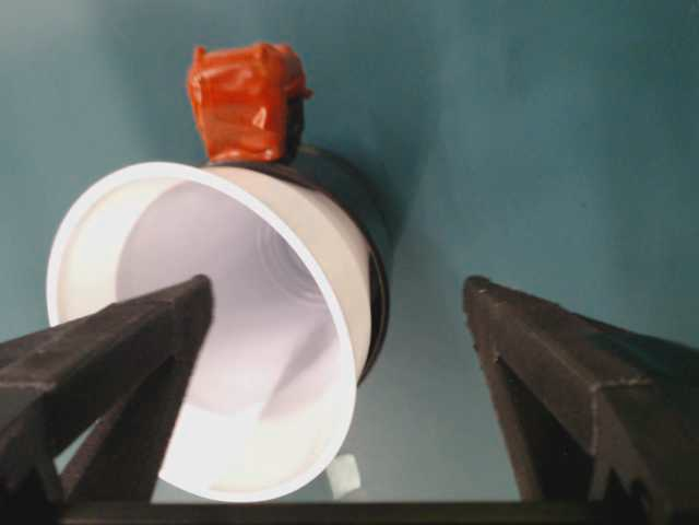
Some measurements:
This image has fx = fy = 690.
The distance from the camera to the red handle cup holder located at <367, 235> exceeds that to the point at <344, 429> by 28 mm.
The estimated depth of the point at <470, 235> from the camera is 231 mm.
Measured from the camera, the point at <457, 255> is 234 mm away.
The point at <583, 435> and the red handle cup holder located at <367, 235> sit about 109 mm from each other.
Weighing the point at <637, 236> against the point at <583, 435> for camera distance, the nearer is the point at <583, 435>.
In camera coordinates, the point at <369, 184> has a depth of 228 mm.
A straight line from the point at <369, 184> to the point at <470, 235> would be 38 mm long.
